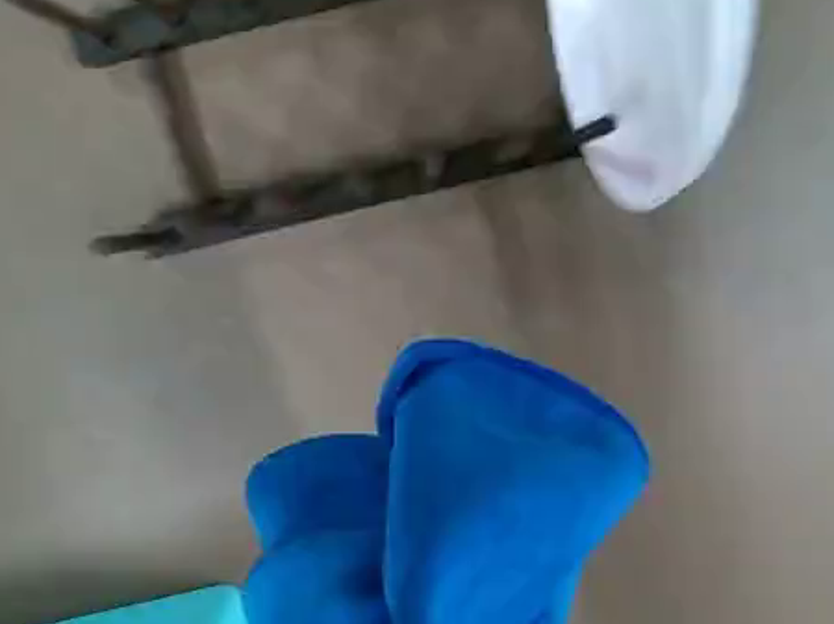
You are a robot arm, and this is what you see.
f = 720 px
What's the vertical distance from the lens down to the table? The lens's height over the table is 44.8 cm.
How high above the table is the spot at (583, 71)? The spot at (583, 71) is 2.6 cm above the table.
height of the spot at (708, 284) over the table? The spot at (708, 284) is 0.0 cm above the table.
